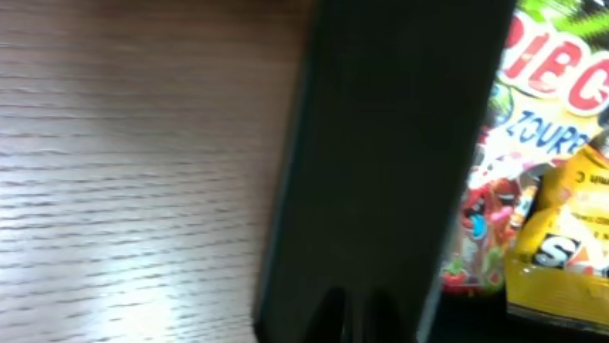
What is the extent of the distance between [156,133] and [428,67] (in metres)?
0.08

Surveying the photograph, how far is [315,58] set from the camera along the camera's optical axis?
0.478 ft

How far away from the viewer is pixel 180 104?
0.14 meters

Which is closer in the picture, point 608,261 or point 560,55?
point 560,55

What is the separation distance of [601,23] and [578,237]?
0.09 meters

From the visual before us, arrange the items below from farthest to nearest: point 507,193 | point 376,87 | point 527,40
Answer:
point 507,193, point 527,40, point 376,87

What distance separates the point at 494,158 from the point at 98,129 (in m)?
0.13

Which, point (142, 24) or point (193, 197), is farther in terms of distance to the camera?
point (193, 197)

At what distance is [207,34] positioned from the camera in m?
0.14

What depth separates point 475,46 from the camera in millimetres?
85

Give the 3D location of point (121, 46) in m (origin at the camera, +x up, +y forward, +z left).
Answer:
(0.034, 0.128, 0.049)

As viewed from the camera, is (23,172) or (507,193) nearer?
(23,172)

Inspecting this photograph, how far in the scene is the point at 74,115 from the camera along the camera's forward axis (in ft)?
0.43

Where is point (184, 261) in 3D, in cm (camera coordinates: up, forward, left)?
(-3.0, 15.9, 3.9)

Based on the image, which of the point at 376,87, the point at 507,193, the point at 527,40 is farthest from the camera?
the point at 507,193

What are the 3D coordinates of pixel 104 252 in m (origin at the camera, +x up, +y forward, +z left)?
(-0.024, 0.148, 0.060)

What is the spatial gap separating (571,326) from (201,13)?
0.19 metres

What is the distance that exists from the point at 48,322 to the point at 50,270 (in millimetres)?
18

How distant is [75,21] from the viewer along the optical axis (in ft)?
0.40

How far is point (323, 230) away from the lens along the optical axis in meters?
0.14

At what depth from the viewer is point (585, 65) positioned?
0.14 meters

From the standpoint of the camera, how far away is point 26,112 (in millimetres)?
127

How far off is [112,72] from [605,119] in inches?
6.55
